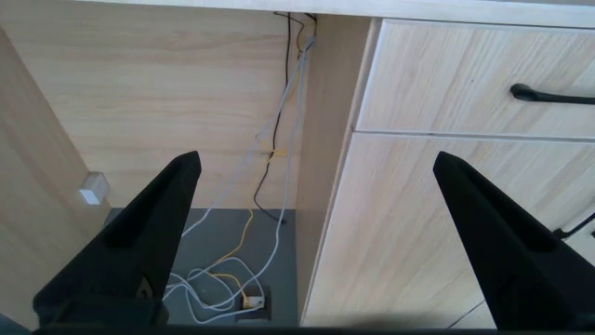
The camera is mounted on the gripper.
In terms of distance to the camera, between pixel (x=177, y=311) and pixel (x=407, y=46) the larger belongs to pixel (x=177, y=311).
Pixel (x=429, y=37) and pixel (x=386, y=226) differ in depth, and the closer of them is pixel (x=429, y=37).
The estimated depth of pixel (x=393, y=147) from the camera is 15 inches.
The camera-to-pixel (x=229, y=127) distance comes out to 37 inches.
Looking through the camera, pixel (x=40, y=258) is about 35 inches away.
